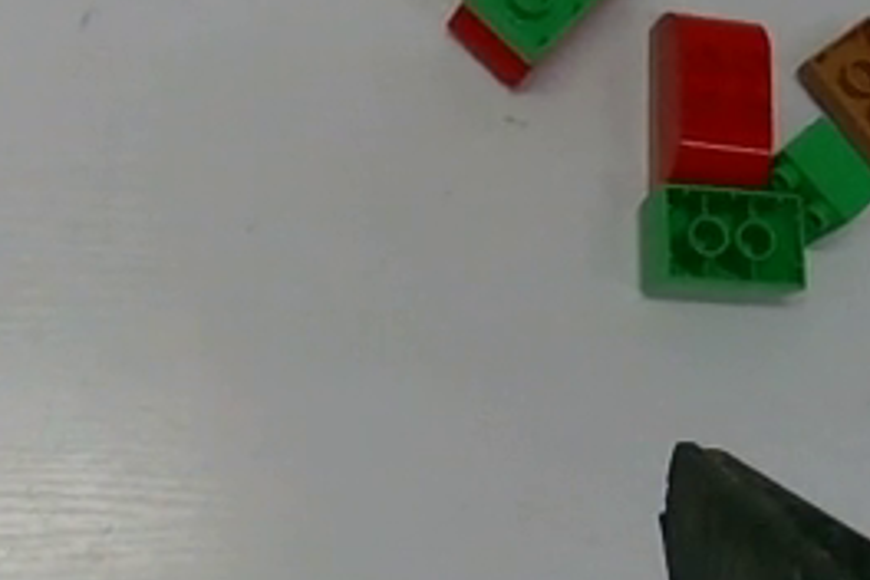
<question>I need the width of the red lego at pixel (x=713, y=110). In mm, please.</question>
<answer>roughly 37 mm</answer>
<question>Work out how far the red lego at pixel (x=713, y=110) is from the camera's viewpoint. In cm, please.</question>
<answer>roughly 41.1 cm</answer>
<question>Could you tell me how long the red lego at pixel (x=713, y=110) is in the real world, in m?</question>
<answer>roughly 0.053 m</answer>
